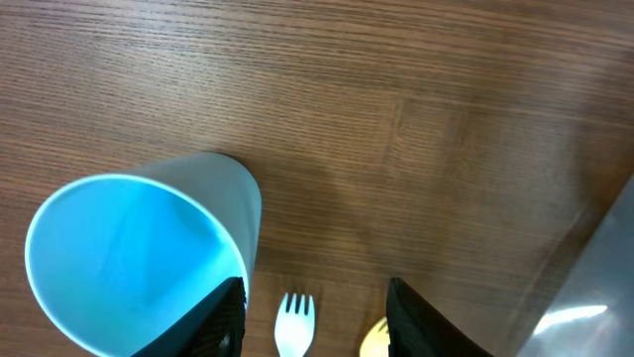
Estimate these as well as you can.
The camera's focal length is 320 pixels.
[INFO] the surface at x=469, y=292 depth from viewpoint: 8 inches.
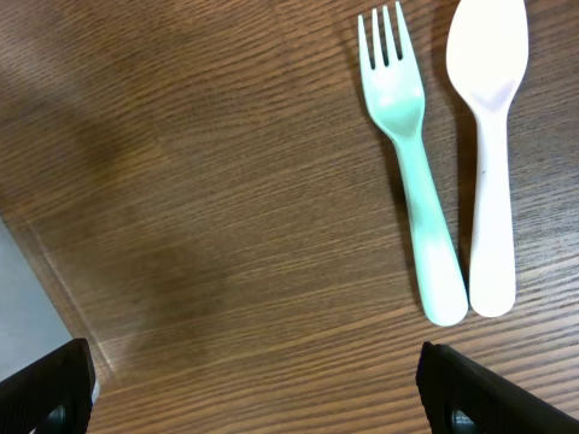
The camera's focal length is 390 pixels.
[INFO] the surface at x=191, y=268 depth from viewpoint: 8 inches.
